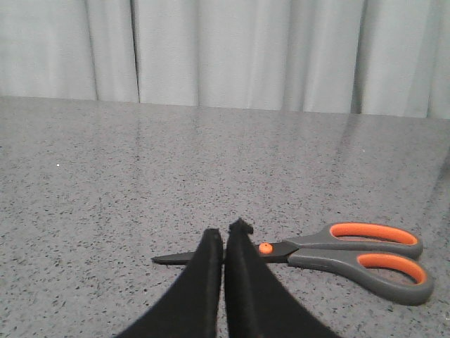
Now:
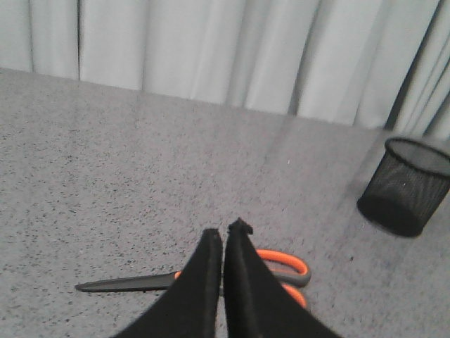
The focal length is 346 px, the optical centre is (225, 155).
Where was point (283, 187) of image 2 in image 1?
[364, 172]
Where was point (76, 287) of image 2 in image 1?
[152, 260]
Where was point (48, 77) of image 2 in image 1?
[112, 102]
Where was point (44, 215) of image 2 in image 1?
[116, 201]
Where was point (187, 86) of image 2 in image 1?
[242, 95]
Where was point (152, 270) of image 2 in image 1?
hidden
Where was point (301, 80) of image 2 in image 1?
[362, 77]
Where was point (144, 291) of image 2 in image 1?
hidden
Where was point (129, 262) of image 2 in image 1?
hidden
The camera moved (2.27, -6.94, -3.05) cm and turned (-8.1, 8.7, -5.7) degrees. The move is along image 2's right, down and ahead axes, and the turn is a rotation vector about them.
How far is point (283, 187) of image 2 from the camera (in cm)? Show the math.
Same point in image 1: (364, 172)
Lens distortion: small
Corrected for the turn = (364, 172) rotated by (8.1, -8.7, 5.7) degrees = (306, 134)
Disparity in y = 134 - 187 = -53 px
Pixels from centre = 134 - 155 = -21 px
Depth = (focal length * move down - pixels from centre * move ahead) / disparity = (346 * (-6.94) - (-21) * (-3.05)) / (-53) = (-2401.24 - 64.05) / (-53) = -2465.29 / (-53) = 46.5 cm
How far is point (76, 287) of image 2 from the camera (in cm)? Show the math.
Same point in image 1: (152, 260)
Lens distortion: small
Corrected for the turn = (152, 260) rotated by (8.1, -8.7, 5.7) degrees = (90, 202)
Disparity in y = 202 - 287 = -85 px
Pixels from centre = 202 - 155 = 47 px
Depth = (focal length * move down - pixels from centre * move ahead) / disparity = (346 * (-6.94) - 47 * (-3.05)) / (-85) = (-2401.24 - (-143.35)) / (-85) = -2257.89 / (-85) = 26.6 cm
